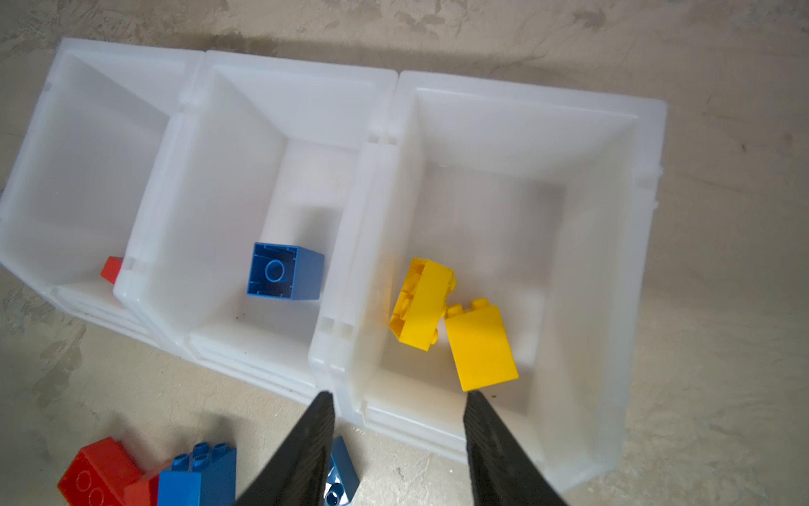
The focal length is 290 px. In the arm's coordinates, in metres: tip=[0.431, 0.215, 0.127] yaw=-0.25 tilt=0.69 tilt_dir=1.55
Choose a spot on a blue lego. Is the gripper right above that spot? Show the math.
Blue lego: pixel (287, 267)
Spot straight below the gripper: (425, 359)
Gap right in the picture: about -0.085 m
Gap up in the picture: about 0.057 m
Picture right, in the arm's axes = (cos(yaw), sin(yaw)) = (cos(-0.25), sin(-0.25)) = (0.969, -0.247)
Picture up, in the arm's axes = (-sin(yaw), cos(yaw)) = (0.247, 0.969)
Move = gap right * picture right + gap up * picture up = -0.085 * (0.969, -0.247) + 0.057 * (0.247, 0.969) = (-0.068, 0.076) m
Goal = tip + move = (0.431, 0.215) + (-0.068, 0.076) = (0.363, 0.291) m
Distance to move = sqrt((-0.068)^2 + 0.076^2) = 0.102 m
Lined up (within 0.02 m)? 0.102 >= 0.02, so no
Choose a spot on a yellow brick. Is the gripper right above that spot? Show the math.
Yellow brick: pixel (476, 331)
Spot straight below the gripper: (425, 359)
Gap right in the picture: about 0.033 m
Gap up in the picture: about 0.020 m
Picture right, in the arm's axes = (cos(yaw), sin(yaw)) = (cos(-0.25), sin(-0.25)) = (0.969, -0.247)
Picture up, in the arm's axes = (-sin(yaw), cos(yaw)) = (0.247, 0.969)
Move = gap right * picture right + gap up * picture up = 0.033 * (0.969, -0.247) + 0.020 * (0.247, 0.969) = (0.037, 0.011) m
Goal = tip + move = (0.431, 0.215) + (0.037, 0.011) = (0.468, 0.226) m
Distance to move = sqrt(0.037^2 + 0.011^2) = 0.039 m
Lined up (within 0.02 m)? 0.039 >= 0.02, so no
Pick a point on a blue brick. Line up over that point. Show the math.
Blue brick: pixel (341, 480)
Spot straight below the gripper: (425, 359)
Gap right in the picture: about -0.055 m
Gap up in the picture: about -0.069 m
Picture right, in the arm's axes = (cos(yaw), sin(yaw)) = (cos(-0.25), sin(-0.25)) = (0.969, -0.247)
Picture up, in the arm's axes = (-sin(yaw), cos(yaw)) = (0.247, 0.969)
Move = gap right * picture right + gap up * picture up = -0.055 * (0.969, -0.247) + (-0.069) * (0.247, 0.969) = (-0.070, -0.053) m
Goal = tip + move = (0.431, 0.215) + (-0.070, -0.053) = (0.361, 0.162) m
Distance to move = sqrt((-0.070)^2 + (-0.053)^2) = 0.088 m
Already lined up (within 0.02 m)? 0.088 >= 0.02, so no
